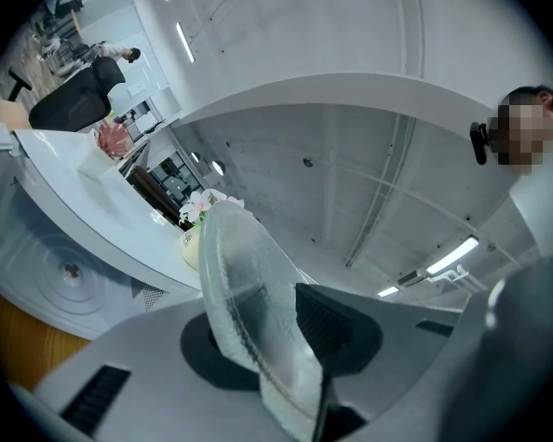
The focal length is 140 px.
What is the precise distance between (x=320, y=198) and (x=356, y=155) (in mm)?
1224

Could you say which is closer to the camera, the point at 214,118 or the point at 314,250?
the point at 214,118

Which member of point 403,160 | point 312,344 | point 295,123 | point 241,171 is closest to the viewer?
point 312,344

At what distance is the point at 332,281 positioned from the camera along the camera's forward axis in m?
4.053

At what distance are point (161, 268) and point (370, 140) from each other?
2.291 metres

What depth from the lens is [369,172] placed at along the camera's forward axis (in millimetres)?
1868

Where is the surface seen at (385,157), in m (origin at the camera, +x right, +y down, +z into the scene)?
(1.515, -0.868, 1.542)

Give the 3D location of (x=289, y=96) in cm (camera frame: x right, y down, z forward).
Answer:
(10.5, -99.0, 88.3)

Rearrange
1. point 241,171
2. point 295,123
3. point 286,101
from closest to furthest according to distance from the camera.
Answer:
1. point 286,101
2. point 295,123
3. point 241,171

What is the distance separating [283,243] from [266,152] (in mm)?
3115

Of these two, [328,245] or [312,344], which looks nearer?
[312,344]

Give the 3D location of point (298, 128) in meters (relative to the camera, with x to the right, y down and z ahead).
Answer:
(0.360, -1.522, 2.040)

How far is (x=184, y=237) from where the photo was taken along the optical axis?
291 mm

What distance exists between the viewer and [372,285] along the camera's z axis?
3.620 m

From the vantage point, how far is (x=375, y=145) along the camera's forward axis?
5.004 ft

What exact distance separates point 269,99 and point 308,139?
1238 mm

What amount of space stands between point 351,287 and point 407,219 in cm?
280.0

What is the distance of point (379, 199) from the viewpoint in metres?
2.059

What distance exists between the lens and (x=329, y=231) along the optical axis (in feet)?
11.548

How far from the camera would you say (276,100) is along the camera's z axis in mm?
989

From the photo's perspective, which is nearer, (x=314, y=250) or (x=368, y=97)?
(x=368, y=97)

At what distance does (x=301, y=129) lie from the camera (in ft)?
6.633

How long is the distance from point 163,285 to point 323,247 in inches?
179.76
